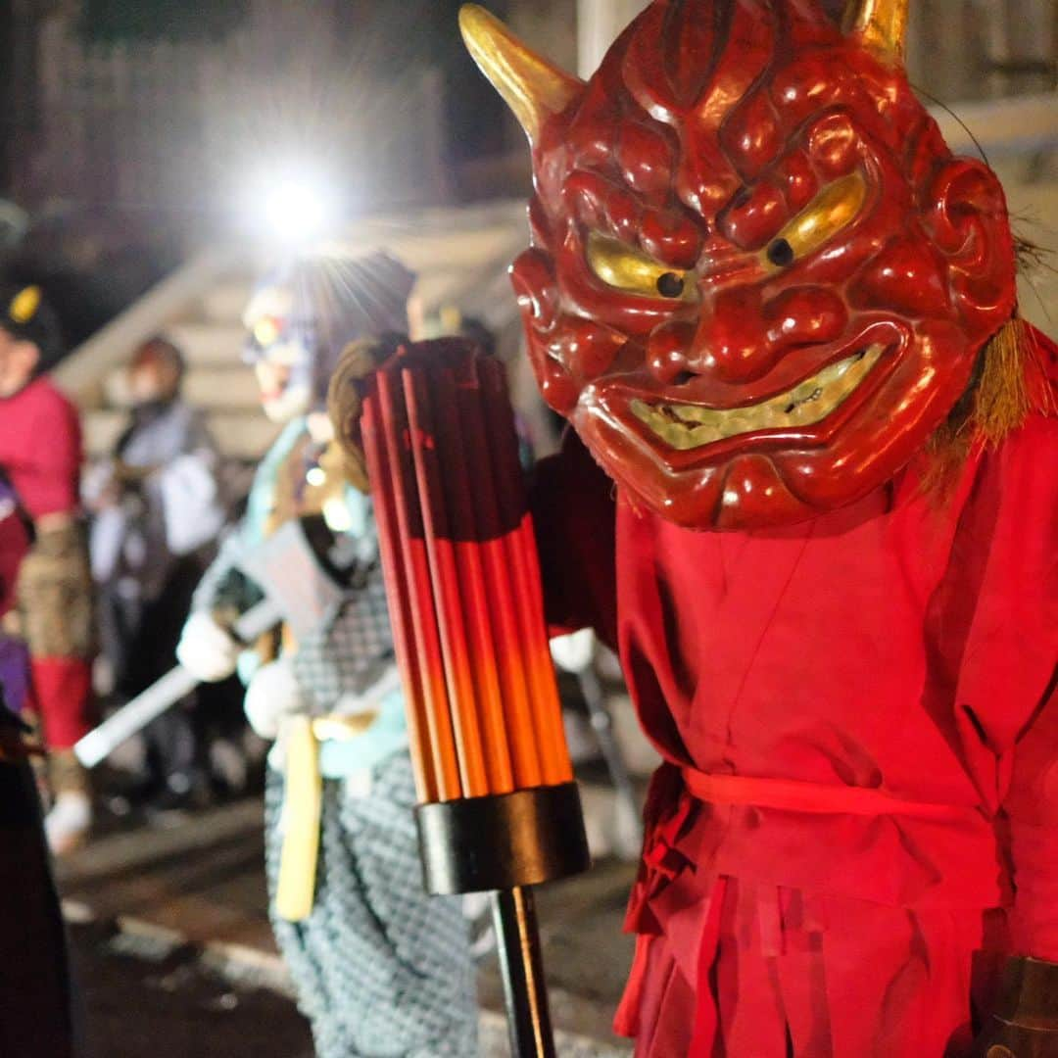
<question>Give the depth of the white shoe relative to the camera. In m, please. Digits only.</question>
<answer>3.96</answer>
<question>Is the camera closer to point (175, 518) than to point (839, 823)? (yes/no)</question>
<answer>No</answer>
<question>depth check: point (242, 582) beyond point (965, 870)? (yes/no)</question>
<answer>Yes</answer>
